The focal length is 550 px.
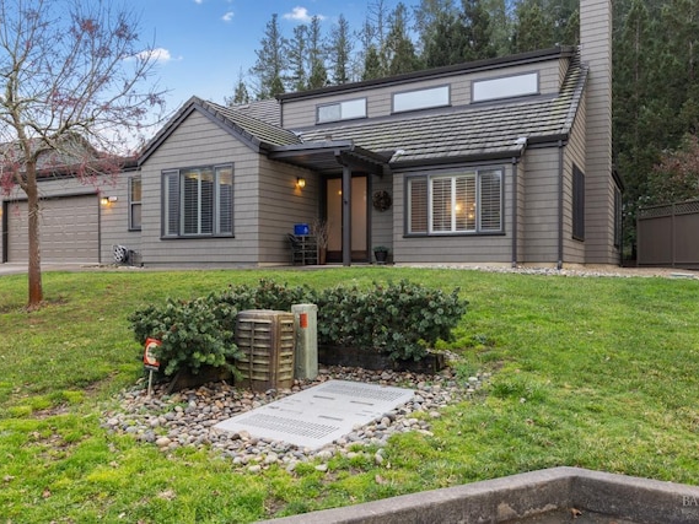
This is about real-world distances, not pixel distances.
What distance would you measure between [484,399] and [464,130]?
9.28m

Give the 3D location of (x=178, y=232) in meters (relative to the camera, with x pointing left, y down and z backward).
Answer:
(3.96, -0.68, -12.70)

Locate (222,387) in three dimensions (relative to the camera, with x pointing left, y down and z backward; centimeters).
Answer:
(104, 103, -449)

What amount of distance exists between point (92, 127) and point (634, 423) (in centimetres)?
780

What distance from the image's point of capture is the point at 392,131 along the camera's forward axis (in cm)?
1342

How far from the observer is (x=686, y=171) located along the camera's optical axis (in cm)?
1754

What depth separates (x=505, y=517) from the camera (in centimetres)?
257

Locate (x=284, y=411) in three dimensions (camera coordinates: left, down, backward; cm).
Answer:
(47, 107, -392)

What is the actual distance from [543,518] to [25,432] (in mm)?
3047

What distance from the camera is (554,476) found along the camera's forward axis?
2.70 m

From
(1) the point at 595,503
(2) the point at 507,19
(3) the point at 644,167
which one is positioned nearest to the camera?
(1) the point at 595,503

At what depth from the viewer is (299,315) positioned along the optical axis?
4850 millimetres

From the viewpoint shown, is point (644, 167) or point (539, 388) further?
point (644, 167)

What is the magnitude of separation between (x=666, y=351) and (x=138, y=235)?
1310cm

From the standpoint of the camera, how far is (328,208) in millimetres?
13963

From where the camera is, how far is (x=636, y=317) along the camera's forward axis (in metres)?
6.04

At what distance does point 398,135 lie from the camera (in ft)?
43.0

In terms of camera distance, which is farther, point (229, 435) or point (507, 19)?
point (507, 19)

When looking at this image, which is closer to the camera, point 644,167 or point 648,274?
point 648,274

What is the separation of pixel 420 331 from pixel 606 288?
425 cm

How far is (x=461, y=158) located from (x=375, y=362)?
7.15 metres

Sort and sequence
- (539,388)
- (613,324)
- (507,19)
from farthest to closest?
(507,19), (613,324), (539,388)

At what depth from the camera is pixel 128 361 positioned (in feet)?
16.8
